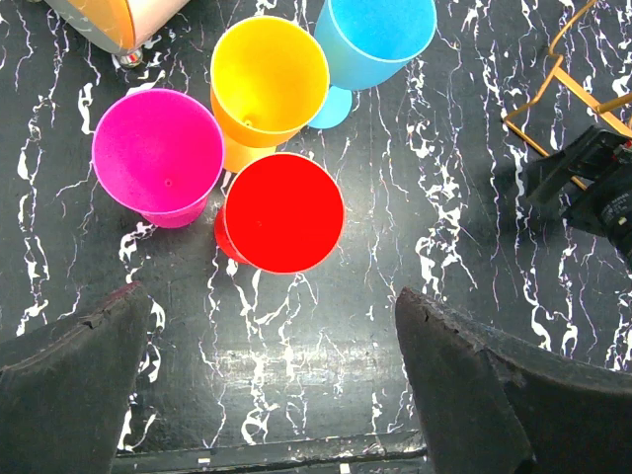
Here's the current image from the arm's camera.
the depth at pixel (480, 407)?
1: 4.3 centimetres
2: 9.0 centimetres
2

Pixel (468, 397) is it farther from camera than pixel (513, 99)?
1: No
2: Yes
1

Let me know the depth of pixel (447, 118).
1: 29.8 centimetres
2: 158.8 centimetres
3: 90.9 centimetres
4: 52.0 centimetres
4

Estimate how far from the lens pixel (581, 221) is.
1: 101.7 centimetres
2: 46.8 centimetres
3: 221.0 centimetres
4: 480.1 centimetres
2

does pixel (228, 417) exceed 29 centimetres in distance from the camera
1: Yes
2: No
1

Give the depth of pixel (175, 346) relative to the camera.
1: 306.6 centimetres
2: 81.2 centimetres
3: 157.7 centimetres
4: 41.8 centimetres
4

